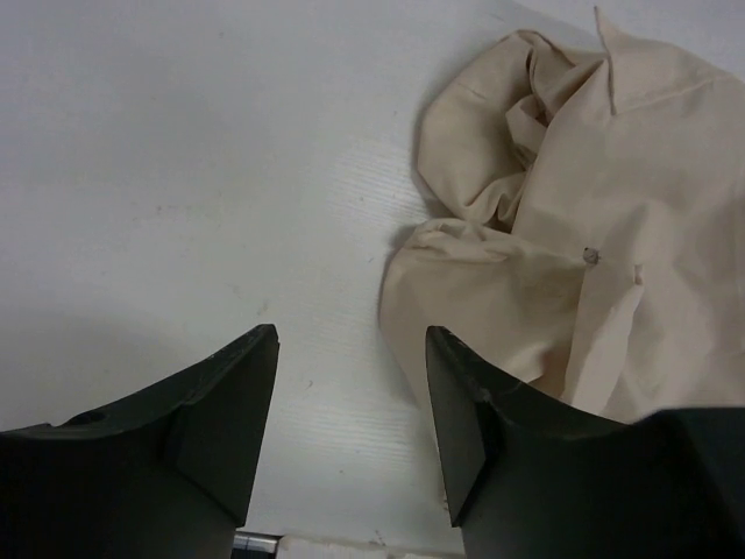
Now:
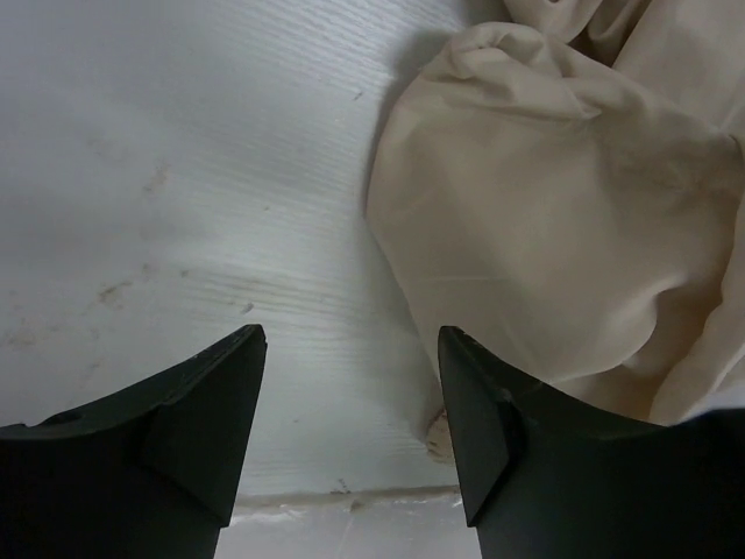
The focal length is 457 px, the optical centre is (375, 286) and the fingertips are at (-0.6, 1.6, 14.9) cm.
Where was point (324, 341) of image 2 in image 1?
[359, 412]
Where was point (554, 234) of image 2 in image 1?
[482, 326]
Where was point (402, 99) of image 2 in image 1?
[394, 260]
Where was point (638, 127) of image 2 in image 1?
[525, 263]
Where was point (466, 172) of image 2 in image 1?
[432, 296]
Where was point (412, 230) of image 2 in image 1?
[405, 332]
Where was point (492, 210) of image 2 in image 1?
[446, 316]
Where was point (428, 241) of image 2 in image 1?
[414, 338]
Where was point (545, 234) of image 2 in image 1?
[476, 327]
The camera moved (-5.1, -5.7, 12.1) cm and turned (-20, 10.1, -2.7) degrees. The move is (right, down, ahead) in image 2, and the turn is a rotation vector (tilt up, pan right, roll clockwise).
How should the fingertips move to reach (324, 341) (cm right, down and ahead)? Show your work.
Same point in image 1: (359, 412)
Lens distortion: small
Without the rotation = (359, 412) rotated by (20, -10.1, 2.7) degrees = (276, 247)
Parallax in y = 247 - 341 = -94 px
Pixels from centre = 247 - 286 = -39 px
Depth = (focal length × move down - pixels from centre × move ahead) / parallax = (457 × (-5.7) - (-39) × 12.1) / (-94) = (-2604.9 - (-471.9)) / (-94) = -2133 / (-94) = 22.7 cm
Right of the camera = (x - centre x) × depth / focal length = (324 - 375) × 22.7 / 457 = -2.5 cm
Down from the camera = (y - centre y) × depth / focal length = (341 - 286) × 22.7 / 457 = 2.7 cm
From the fingertips = (right, down, depth) - fingertips = (-2.5, 2.7, 22.7) - (-0.6, 1.6, 14.9) = (-1.9, 1.1, 7.8) cm
Would closing now pinch that exact spot? no
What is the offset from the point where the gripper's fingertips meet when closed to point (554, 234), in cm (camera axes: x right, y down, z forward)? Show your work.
Same point in image 1: (482, 326)
Lens distortion: small
Without the rotation = (482, 326) rotated by (20, -10.1, 2.7) degrees = (403, 167)
Parallax in x = 403 - 554 = -151 px
Pixels from centre = 403 - 375 = 28 px
Depth = (focal length × move right - pixels from centre × move ahead) / parallax = (457 × (-5.1) - 28 × 12.1) / (-151) = (-2330.7 - 338.8) / (-151) = -2669.5 / (-151) = 17.7 cm
Right of the camera = (x - centre x) × depth / focal length = (554 - 375) × 17.7 / 457 = 6.9 cm
Down from the camera = (y - centre y) × depth / focal length = (234 - 286) × 17.7 / 457 = -2.0 cm
From the fingertips = (right, down, depth) - fingertips = (6.9, -2.0, 17.7) - (-0.6, 1.6, 14.9) = (7.5, -3.6, 2.8) cm
Would closing now pinch that exact spot? no
